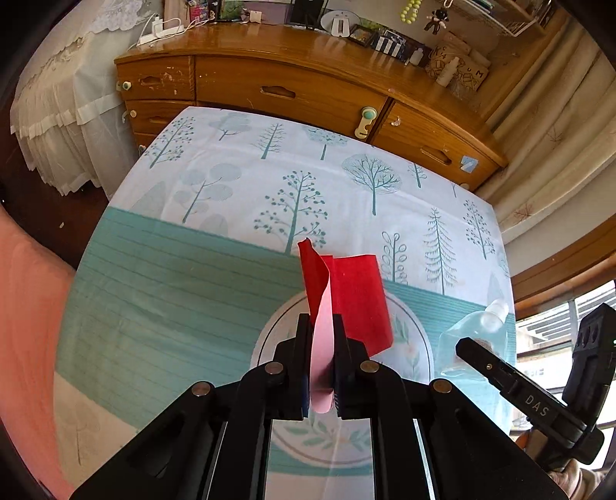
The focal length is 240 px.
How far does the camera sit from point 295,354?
3.26 inches

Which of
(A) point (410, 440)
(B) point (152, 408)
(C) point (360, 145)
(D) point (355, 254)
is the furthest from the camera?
(C) point (360, 145)

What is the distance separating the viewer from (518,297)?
46.5 centimetres

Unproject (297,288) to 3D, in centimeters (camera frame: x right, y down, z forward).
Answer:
(-2.0, 2.5, 23.8)

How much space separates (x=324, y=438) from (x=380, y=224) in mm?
259

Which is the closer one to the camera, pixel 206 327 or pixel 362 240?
pixel 206 327

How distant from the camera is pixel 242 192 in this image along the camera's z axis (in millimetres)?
269

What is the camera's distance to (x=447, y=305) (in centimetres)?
27.6

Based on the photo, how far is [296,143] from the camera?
0.327 meters

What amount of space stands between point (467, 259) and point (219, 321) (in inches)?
13.97

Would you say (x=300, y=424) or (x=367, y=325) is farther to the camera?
(x=300, y=424)

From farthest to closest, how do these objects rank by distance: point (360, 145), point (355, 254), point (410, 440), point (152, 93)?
point (152, 93) > point (360, 145) > point (355, 254) > point (410, 440)

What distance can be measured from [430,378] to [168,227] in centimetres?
34.8

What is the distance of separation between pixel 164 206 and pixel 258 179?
0.406ft

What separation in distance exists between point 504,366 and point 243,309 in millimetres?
235

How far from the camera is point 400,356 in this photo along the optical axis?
0.234 meters

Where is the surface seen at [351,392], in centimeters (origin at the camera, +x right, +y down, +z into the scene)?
(1.1, 4.1, 6.7)

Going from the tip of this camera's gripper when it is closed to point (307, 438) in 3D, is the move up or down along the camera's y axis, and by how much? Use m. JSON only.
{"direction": "down", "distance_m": 0.130}

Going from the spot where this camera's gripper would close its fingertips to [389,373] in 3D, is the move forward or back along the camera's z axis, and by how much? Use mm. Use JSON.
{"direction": "back", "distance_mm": 61}

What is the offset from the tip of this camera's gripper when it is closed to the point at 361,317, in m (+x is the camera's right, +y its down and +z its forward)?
(0.029, 0.001, 0.024)

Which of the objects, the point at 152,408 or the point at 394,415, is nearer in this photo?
the point at 394,415

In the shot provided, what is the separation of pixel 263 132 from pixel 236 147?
2.22 inches

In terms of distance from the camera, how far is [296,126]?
13.59 inches

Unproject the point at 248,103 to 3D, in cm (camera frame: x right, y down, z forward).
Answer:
(-17.7, -40.8, 48.1)

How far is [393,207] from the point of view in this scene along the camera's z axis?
1.045ft

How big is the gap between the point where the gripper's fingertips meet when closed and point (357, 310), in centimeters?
3.6

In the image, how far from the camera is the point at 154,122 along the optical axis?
548 mm
